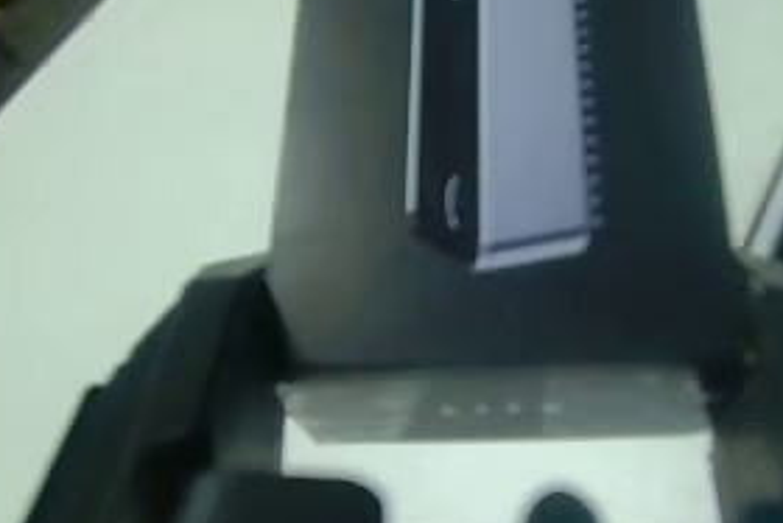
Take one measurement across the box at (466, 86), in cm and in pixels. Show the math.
Real size: about 5.4 cm
Opposite edges: (293, 99), (703, 70)
Size in pixels = sqrt((703 - 293)^2 + (99 - 70)^2) = 411 px
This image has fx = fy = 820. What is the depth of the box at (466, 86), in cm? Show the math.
Distance = focal length * real size / size in pixels = 820 * 5.4 / 411 = 10.8 cm
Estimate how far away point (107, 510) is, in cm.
6.9
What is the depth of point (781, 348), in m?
0.089
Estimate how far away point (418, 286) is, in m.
0.098
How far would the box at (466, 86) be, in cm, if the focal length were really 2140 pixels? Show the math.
Distance = focal length * real size / size in pixels = 2140 * 5.4 / 411 = 28.1 cm
